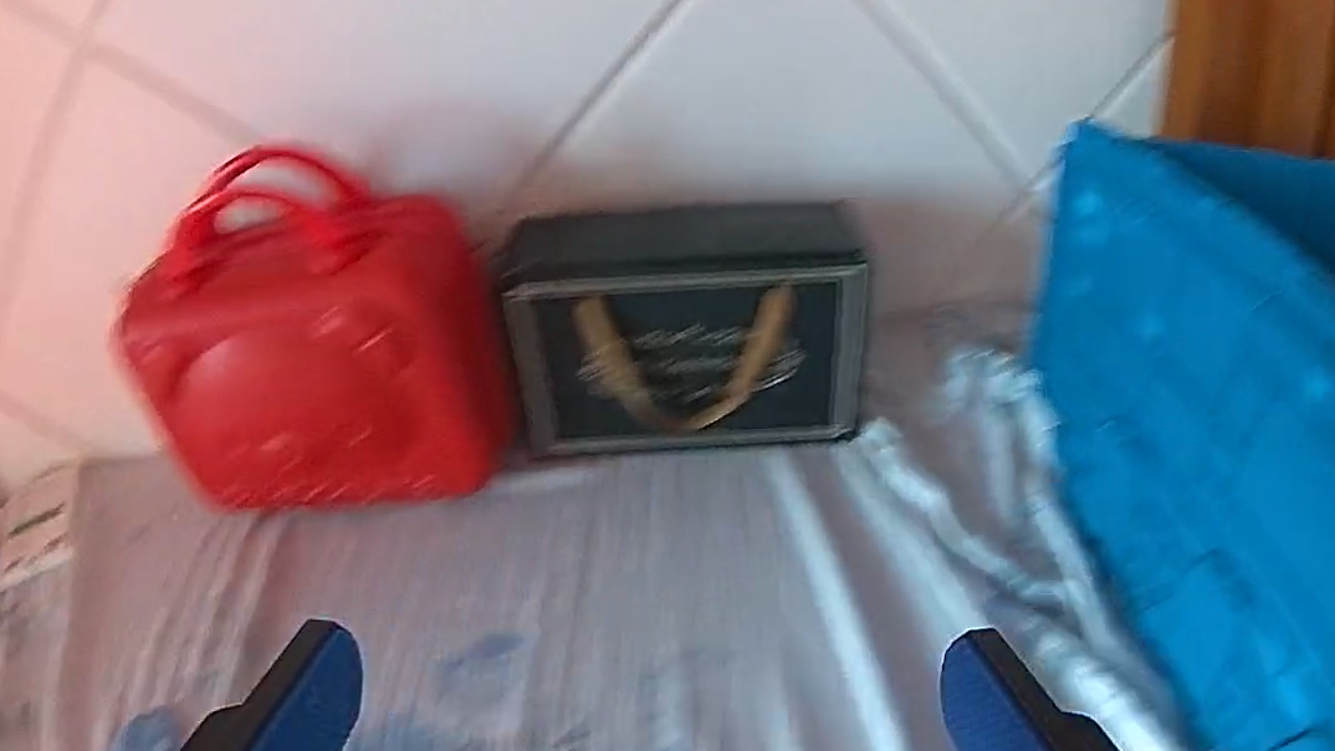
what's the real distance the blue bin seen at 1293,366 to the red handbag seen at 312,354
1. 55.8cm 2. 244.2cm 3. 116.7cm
1
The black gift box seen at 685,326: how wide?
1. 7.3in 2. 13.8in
1
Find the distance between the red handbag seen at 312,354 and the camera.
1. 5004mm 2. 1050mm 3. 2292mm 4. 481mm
4
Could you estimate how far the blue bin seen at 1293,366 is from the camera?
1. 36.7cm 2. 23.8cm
2
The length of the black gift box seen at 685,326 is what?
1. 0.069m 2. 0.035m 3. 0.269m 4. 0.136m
3
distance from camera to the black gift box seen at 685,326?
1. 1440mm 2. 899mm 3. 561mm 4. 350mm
3
